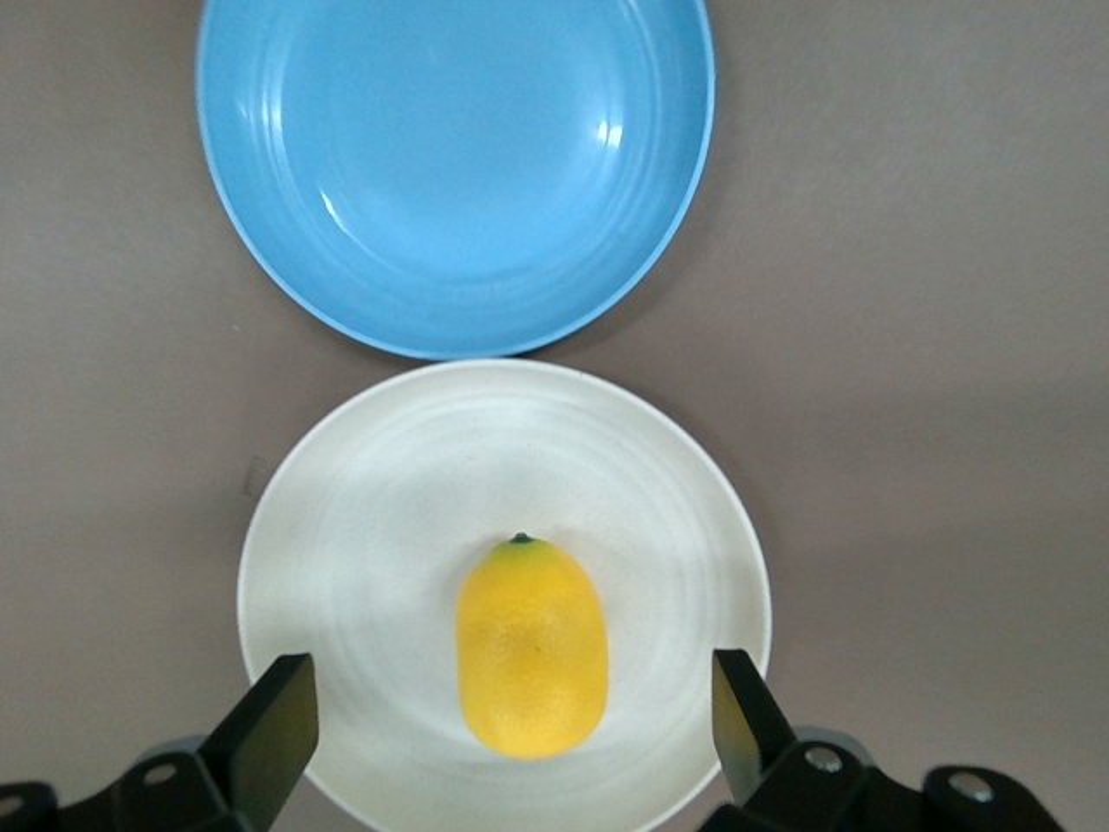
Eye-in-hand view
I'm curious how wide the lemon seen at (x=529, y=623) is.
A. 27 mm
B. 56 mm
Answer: B
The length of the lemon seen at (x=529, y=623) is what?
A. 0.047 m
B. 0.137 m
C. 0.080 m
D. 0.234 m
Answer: C
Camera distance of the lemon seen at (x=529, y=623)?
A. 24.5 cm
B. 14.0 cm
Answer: A
